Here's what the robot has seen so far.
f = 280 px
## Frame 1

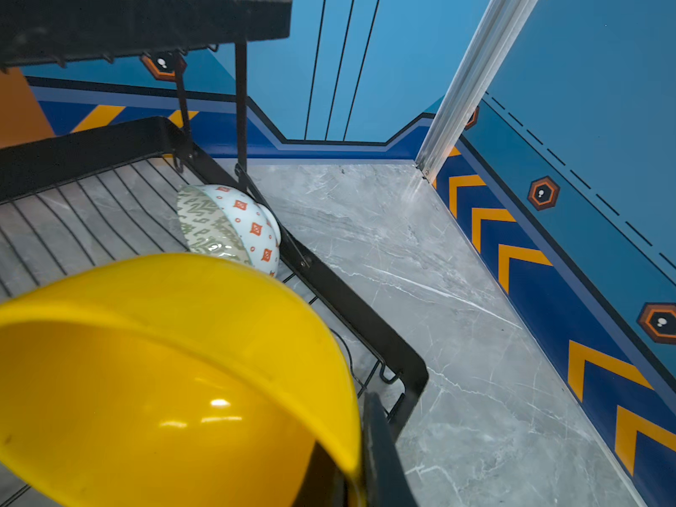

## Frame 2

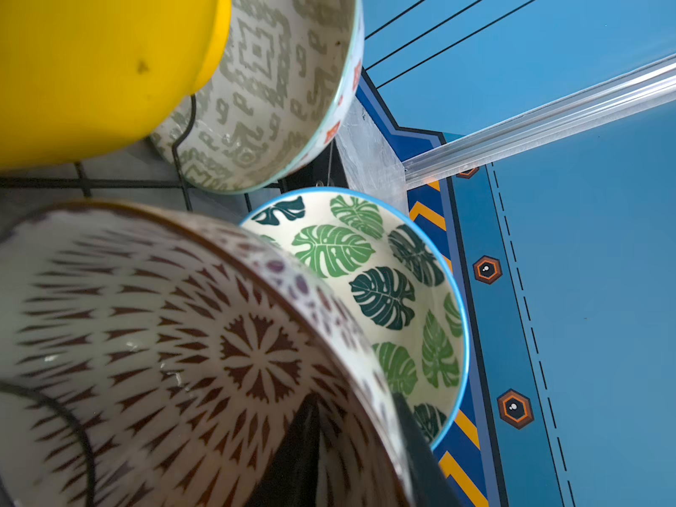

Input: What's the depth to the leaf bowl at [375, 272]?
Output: ~16cm.
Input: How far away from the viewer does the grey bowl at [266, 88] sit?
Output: ~16cm.
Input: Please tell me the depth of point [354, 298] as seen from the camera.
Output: ~17cm.
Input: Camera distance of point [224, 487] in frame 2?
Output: ~10cm.
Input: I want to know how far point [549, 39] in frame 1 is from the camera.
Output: ~37cm.
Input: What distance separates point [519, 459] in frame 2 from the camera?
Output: ~38cm.
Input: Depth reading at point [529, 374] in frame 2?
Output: ~40cm.
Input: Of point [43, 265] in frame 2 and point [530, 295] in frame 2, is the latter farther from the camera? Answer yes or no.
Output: Yes.
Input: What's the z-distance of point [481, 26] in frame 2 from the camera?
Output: ~35cm.
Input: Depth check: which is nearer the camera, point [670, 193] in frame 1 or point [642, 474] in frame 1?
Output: Point [670, 193] in frame 1.
